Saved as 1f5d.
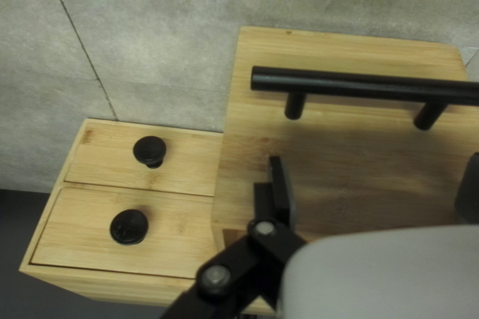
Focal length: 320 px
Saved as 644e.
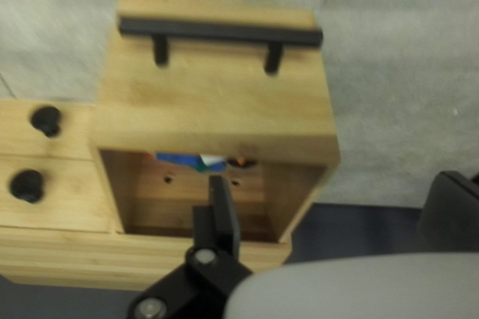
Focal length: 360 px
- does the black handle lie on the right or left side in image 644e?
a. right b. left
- b.
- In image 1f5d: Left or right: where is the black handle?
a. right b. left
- b.
